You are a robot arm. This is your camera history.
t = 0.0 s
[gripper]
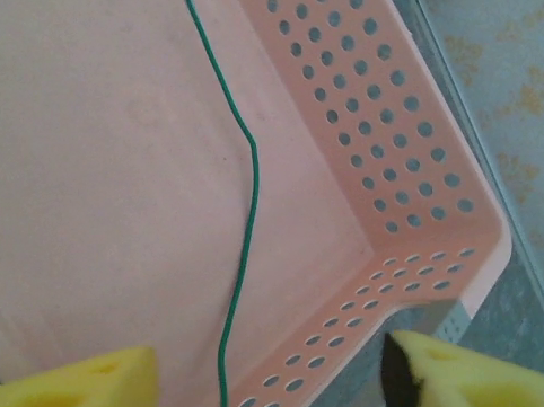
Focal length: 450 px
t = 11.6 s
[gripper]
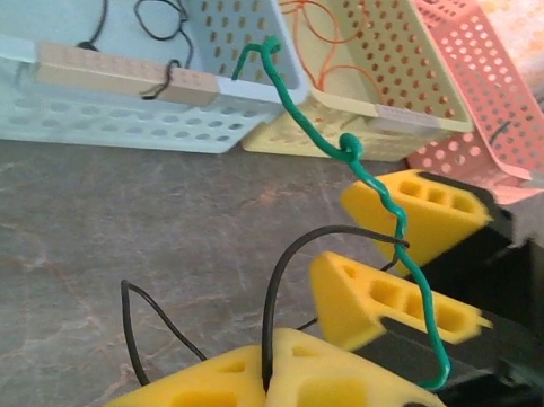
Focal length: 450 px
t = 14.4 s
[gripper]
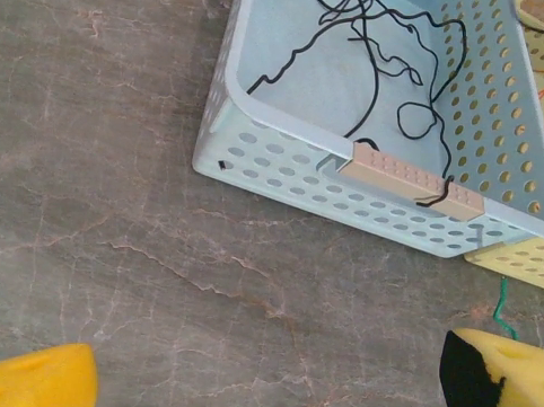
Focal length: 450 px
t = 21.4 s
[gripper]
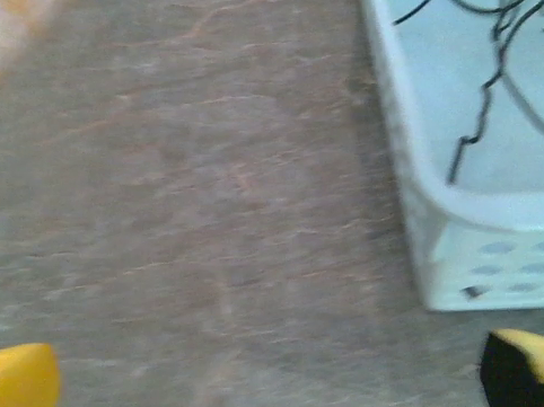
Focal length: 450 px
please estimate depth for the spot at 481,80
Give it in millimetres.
246
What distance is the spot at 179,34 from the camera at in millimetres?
333
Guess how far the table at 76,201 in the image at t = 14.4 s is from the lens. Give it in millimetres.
219
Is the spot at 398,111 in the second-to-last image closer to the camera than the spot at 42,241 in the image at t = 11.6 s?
No.
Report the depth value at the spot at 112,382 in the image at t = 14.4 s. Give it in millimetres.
196
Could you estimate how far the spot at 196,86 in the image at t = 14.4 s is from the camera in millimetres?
281
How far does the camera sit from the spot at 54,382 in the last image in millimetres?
95
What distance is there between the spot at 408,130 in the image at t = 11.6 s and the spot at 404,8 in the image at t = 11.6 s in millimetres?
179
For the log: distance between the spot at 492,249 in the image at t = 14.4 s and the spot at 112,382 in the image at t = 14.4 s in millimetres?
250
